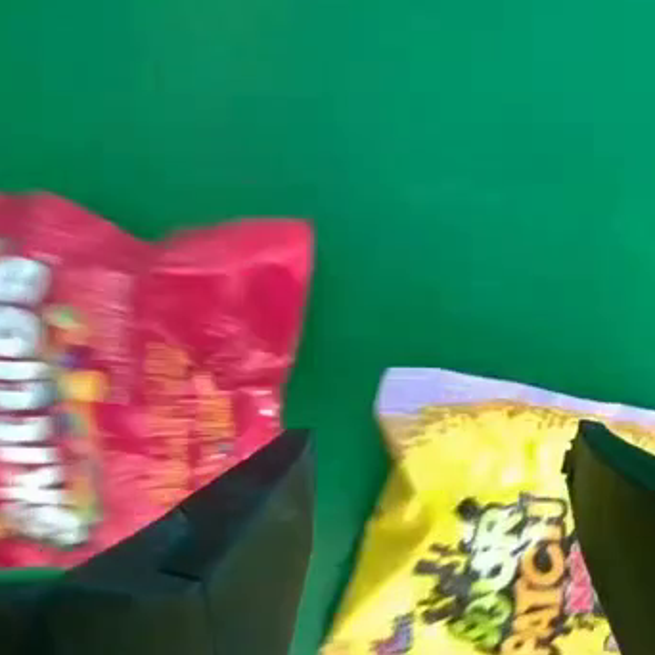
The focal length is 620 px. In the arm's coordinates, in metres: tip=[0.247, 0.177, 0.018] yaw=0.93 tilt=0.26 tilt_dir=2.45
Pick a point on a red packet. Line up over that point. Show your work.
Red packet: at (94, 391)
Going straight down, the gripper lands at: (444, 434)
Gap right in the picture ≈ -0.063 m
Gap up in the picture ≈ 0.009 m
Picture right, in the arm's axes = (cos(yaw), sin(yaw)) = (cos(0.93), sin(0.93)) = (0.598, 0.802)
Picture up, in the arm's axes = (-sin(yaw), cos(yaw)) = (-0.802, 0.598)
Move = gap right × picture right + gap up × picture up = -0.063 × (0.598, 0.802) + 0.009 × (-0.802, 0.598) = (-0.045, -0.045) m
New position = tip + move = (0.247, 0.177) + (-0.045, -0.045) = (0.202, 0.132) m
Distance to move = √((-0.045)² + (-0.045)²) = 0.064 m
Lined up already (within 0.02 m)? 0.064 ≥ 0.02, so no
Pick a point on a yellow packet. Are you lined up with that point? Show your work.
Yellow packet: at (504, 558)
Going straight down, the gripper lands at: (444, 434)
Gap right in the picture ≈ 0.012 m
Gap up in the picture ≈ -0.026 m
Picture right, in the arm's axes = (cos(yaw), sin(yaw)) = (cos(0.93), sin(0.93)) = (0.598, 0.802)
Picture up, in the arm's axes = (-sin(yaw), cos(yaw)) = (-0.802, 0.598)
Move = gap right × picture right + gap up × picture up = 0.012 × (0.598, 0.802) + (-0.026) × (-0.802, 0.598) = (0.028, -0.006) m
New position = tip + move = (0.247, 0.177) + (0.028, -0.006) = (0.275, 0.171) m
Distance to move = √(0.028² + (-0.006)²) = 0.029 m
Lined up (within 0.02 m)? 0.029 ≥ 0.02, so no
